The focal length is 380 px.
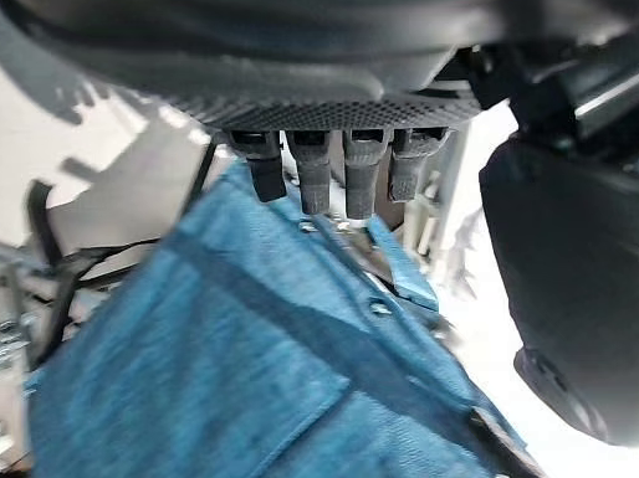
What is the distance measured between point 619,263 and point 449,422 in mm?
285

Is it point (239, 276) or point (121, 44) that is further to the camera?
point (239, 276)

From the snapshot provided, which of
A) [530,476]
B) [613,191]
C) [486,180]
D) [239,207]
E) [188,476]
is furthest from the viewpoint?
[239,207]

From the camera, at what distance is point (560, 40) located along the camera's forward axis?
2.04 inches

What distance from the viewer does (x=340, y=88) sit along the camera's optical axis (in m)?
0.060

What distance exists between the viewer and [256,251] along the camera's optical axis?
0.467m

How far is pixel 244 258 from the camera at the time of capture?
47.1 cm

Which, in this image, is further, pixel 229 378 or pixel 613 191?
pixel 229 378

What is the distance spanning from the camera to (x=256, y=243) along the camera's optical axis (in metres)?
0.472

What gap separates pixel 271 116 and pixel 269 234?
39.5 centimetres

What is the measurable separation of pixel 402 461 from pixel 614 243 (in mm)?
293

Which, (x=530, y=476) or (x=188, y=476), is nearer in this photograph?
(x=530, y=476)

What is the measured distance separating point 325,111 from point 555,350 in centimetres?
7.4

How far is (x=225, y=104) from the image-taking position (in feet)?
0.224

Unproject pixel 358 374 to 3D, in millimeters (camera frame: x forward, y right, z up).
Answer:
(340, 36, -125)

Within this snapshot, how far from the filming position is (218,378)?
15.92 inches

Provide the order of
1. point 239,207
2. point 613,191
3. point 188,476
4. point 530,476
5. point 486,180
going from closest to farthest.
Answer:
point 613,191
point 486,180
point 530,476
point 188,476
point 239,207

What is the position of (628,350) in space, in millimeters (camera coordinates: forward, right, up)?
(66, 58, -21)

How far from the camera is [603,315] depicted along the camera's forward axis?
6.5cm

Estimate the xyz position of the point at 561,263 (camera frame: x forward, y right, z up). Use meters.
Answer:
(0.066, 0.044, -0.005)

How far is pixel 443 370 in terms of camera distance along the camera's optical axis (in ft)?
1.048

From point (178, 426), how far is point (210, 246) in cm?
21.6

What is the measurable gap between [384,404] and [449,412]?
54mm
